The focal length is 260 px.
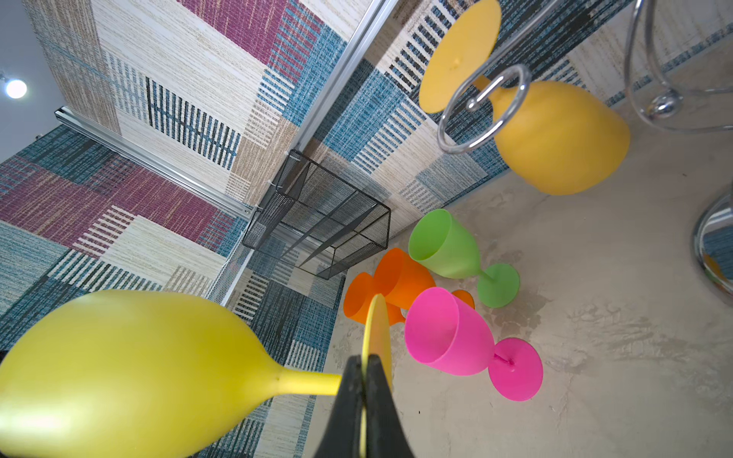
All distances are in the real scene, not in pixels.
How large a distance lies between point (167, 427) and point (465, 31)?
283mm

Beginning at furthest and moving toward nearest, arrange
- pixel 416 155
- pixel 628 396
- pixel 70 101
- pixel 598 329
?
pixel 70 101 > pixel 416 155 > pixel 598 329 > pixel 628 396

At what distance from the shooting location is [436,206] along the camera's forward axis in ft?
2.31

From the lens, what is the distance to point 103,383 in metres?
0.11

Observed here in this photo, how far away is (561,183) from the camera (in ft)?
0.78

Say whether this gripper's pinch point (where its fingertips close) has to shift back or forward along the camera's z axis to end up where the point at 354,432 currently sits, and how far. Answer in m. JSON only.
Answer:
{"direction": "back", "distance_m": 0.033}

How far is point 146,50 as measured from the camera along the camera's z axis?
0.52 m

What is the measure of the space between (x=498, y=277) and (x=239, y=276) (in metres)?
0.67

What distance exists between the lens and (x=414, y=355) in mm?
300

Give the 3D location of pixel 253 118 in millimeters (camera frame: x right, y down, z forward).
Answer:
(-257, -236, 605)

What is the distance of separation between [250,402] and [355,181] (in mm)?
607

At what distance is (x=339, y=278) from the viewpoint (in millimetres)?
1040

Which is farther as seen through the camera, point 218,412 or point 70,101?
point 70,101

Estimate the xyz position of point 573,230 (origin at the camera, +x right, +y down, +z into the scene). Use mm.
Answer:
(312, 6, 380)

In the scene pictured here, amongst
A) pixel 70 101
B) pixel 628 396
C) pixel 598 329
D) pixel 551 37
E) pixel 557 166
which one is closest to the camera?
pixel 557 166

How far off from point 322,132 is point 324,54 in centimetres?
16.0

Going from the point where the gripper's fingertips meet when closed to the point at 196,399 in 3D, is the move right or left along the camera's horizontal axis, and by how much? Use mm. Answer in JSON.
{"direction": "left", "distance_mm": 78}

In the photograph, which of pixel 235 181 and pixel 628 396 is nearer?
pixel 628 396

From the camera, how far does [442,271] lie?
1.226 ft

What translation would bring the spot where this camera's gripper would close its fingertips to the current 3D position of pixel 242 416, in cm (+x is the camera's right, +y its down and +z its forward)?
(-6.3, 4.2, 3.9)

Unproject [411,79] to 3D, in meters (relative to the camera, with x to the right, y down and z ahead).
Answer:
(0.091, -0.257, 0.482)

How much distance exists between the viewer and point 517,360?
14.22 inches

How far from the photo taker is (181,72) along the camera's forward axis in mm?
545

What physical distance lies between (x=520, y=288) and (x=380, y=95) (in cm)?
41.2

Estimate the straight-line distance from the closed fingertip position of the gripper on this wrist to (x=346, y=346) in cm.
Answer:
71.2

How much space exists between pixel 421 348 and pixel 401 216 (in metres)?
0.48

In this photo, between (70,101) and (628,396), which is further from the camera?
(70,101)
